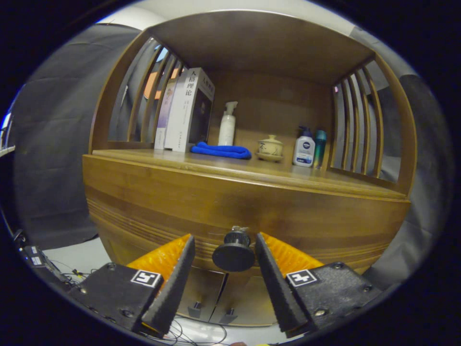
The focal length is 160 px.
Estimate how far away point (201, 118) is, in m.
0.412
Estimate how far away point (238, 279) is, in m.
0.156
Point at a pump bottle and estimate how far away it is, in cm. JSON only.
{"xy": [227, 124], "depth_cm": 44.4}
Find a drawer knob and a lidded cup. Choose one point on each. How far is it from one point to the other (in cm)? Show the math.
Drawer knob: pixel (234, 252), depth: about 10.7 cm
Lidded cup: pixel (270, 146), depth: about 40.4 cm
Difference across the image: about 19.4 cm
Depth difference = 40.4 - 10.7 = 29.7 cm
Total distance = sqrt(difference across the image^2 + depth difference^2) = sqrt(19.4^2 + 29.7^2) = 35.5 cm
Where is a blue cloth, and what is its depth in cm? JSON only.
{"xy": [221, 151], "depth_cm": 35.0}
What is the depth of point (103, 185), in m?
0.175
